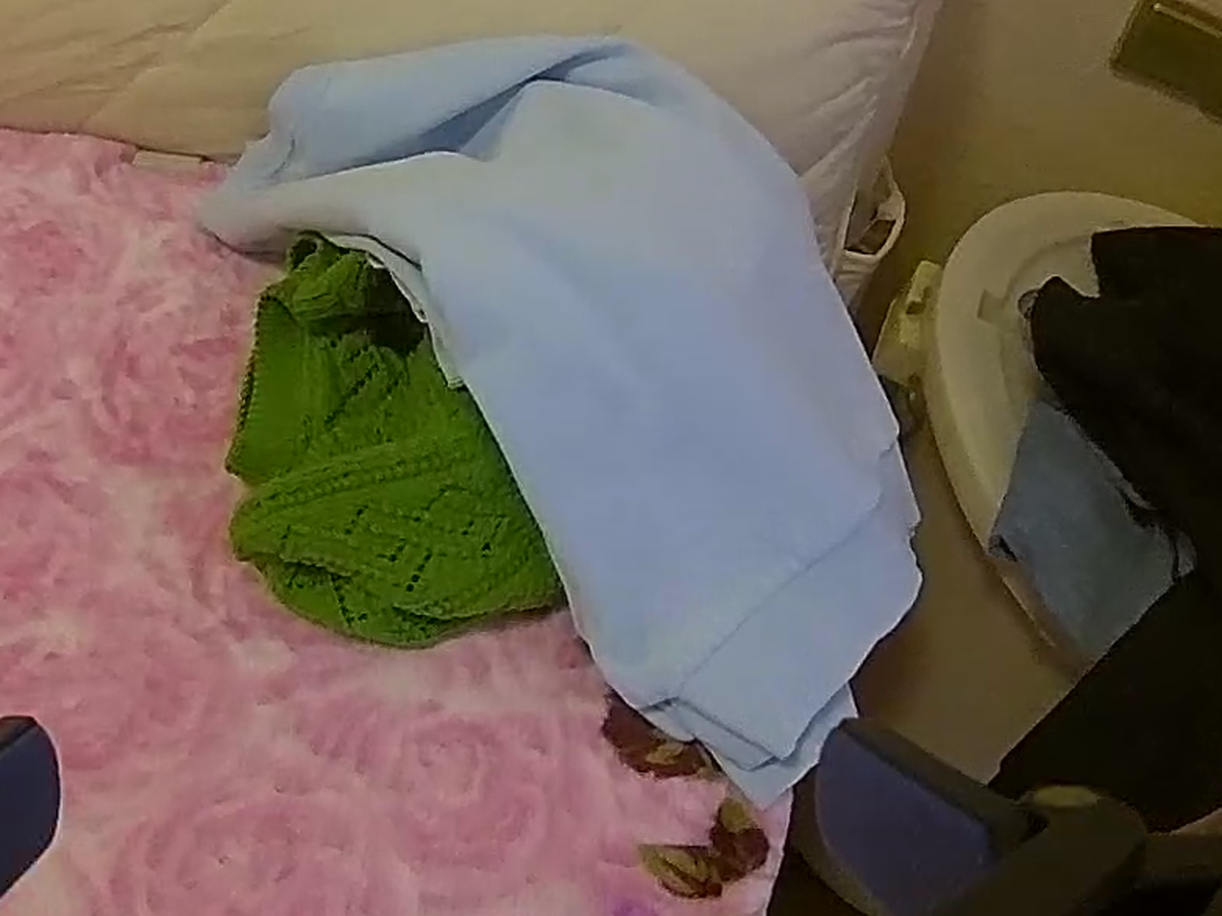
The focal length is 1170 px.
Which way should the camera pan to push the crumpled green knit further from the centre of the view, right or left? Return JSON. Answer: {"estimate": "right"}
Would a gripper entering from the right border of the photo reach the crumpled green knit sooner than one entering from the left border? Return JSON. Answer: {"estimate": "no"}
